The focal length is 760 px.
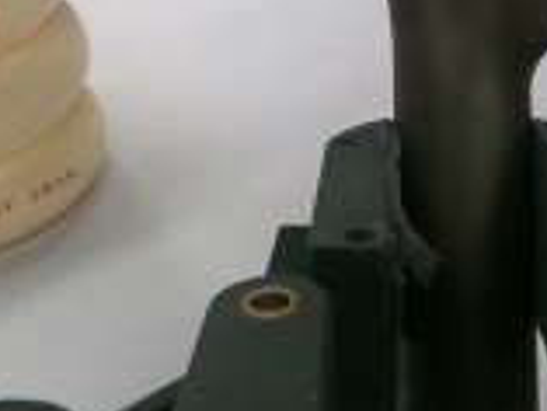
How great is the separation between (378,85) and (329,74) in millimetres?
24

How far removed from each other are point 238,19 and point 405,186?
1.045ft

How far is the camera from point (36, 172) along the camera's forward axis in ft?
0.83

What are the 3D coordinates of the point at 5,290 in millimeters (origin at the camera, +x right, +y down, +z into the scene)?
(-82, 26, 252)

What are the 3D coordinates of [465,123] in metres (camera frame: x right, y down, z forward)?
(0.023, -0.010, 0.087)

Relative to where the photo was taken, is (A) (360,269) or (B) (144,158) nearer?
(A) (360,269)

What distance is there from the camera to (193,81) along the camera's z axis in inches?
13.63

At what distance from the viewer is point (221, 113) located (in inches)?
12.77

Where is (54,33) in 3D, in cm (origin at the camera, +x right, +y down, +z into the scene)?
(-6.7, -5.4, 24.8)

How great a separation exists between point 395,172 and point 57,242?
19.9 centimetres

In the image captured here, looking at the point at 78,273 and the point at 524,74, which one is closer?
the point at 524,74

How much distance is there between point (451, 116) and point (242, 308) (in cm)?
3.4

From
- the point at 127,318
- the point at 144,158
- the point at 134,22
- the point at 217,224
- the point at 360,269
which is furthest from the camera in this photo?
the point at 134,22

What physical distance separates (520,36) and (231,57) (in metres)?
0.28

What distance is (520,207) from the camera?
0.09 metres

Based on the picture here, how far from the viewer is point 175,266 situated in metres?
0.25

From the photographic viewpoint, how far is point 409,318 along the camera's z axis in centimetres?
8.9

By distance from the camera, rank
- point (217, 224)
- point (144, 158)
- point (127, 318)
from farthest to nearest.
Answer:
1. point (144, 158)
2. point (217, 224)
3. point (127, 318)

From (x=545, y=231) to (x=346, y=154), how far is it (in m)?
0.03

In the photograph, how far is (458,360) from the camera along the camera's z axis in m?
0.09

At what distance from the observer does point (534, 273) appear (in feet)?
0.29

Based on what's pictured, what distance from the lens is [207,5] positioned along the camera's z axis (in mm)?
408

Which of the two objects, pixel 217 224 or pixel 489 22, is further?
pixel 217 224
